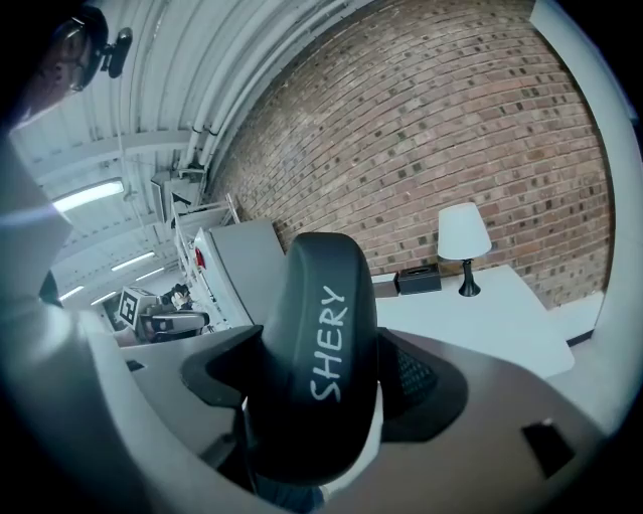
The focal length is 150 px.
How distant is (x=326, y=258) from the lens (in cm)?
10.0

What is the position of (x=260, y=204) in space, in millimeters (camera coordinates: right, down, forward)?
(-591, -503, 1354)

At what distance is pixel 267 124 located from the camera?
3.223ft

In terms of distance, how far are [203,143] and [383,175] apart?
6.058 feet

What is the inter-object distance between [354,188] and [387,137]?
33.1 cm

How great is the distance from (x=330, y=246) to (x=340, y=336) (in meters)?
0.058

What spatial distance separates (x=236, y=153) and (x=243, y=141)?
17.1 cm

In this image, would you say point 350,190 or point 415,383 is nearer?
point 415,383

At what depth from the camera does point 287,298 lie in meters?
0.091

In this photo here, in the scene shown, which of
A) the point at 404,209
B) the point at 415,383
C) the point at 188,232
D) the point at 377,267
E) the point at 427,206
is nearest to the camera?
the point at 415,383

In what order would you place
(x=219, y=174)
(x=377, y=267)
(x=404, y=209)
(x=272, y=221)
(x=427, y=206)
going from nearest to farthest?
1. (x=427, y=206)
2. (x=404, y=209)
3. (x=377, y=267)
4. (x=272, y=221)
5. (x=219, y=174)

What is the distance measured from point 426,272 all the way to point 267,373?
80.5 centimetres

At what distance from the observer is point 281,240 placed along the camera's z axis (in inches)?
53.09

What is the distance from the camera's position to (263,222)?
1176 mm

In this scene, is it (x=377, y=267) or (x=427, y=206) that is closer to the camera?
(x=427, y=206)

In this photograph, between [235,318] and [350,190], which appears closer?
[350,190]

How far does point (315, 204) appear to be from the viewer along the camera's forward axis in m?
1.010

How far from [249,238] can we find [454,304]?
4.151 ft

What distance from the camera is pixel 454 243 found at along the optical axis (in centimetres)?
44.7

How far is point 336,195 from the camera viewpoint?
0.900m

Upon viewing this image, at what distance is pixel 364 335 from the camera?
3.39 inches

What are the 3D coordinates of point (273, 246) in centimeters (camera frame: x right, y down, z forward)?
(-39.5, -8.2, 120.4)

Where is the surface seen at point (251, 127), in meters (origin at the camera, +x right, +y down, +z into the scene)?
(-0.669, -1.230, 1.089)
